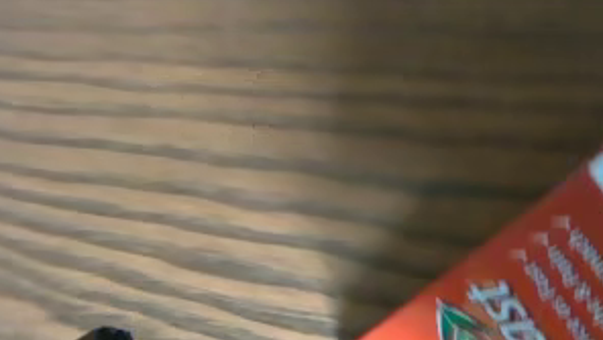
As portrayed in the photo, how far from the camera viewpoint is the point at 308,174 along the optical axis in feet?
0.56

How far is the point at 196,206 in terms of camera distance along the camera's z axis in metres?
0.19

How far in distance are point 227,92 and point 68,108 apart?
2.13 inches

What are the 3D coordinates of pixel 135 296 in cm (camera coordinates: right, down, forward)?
(-4.5, 3.4, 19.5)

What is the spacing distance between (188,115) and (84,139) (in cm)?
3.6

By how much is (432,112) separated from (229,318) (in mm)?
76

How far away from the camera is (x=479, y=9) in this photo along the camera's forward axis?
15.1 centimetres

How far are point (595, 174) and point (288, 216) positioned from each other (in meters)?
0.08

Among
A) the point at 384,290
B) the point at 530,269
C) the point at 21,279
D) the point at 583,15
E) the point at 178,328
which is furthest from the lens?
the point at 21,279

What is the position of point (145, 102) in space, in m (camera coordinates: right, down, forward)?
(-0.043, -0.019, 0.194)

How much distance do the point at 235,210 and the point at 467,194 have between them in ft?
0.21

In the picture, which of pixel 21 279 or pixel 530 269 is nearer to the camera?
pixel 530 269

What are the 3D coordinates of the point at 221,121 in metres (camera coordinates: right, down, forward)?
(-0.021, -0.013, 0.183)

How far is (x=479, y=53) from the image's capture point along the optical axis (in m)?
0.15

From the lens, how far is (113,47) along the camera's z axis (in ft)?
0.66

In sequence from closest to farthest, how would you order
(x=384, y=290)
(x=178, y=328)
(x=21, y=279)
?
(x=384, y=290)
(x=178, y=328)
(x=21, y=279)

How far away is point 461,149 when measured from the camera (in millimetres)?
153

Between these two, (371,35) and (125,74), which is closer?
(371,35)

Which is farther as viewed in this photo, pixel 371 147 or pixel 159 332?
pixel 159 332

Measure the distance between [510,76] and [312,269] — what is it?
6.9 cm

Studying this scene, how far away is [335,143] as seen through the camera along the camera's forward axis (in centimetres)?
16.8

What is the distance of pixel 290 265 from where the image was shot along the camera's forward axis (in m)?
0.17

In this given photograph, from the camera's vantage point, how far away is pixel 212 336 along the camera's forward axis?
0.602ft
